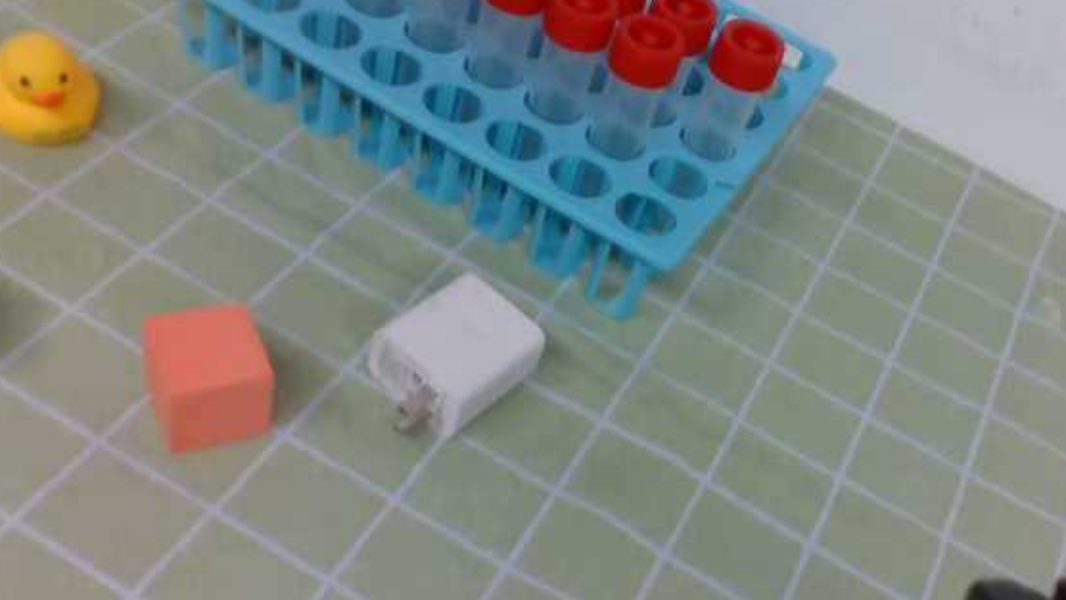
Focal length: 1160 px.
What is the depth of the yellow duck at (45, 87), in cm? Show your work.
Physical size ≈ 4.2 cm
Endpoints: (12, 135), (70, 52)
Apparent size = √((70 - 12)² + (135 - 52)²) = 101 px
Distance = focal length · physical size / apparent size = 1160 · 4.2 / 101 = 48.2 cm
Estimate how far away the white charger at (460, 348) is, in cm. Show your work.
Physical size ≈ 5.9 cm
Endpoints: (394, 398), (515, 307)
Apparent size = √((515 - 394)² + (398 - 307)²) = 151 px
Distance = focal length · physical size / apparent size = 1160 · 5.9 / 151 = 45.3 cm
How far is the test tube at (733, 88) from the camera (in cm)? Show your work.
Physical size ≈ 6.0 cm
Endpoints: (703, 158), (761, 24)
Apparent size = √((761 - 703)² + (158 - 24)²) = 146 px
Distance = focal length · physical size / apparent size = 1160 · 6.0 / 146 = 47.7 cm
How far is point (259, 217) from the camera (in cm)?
48.7
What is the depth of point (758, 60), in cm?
46.9
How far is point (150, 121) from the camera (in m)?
0.505
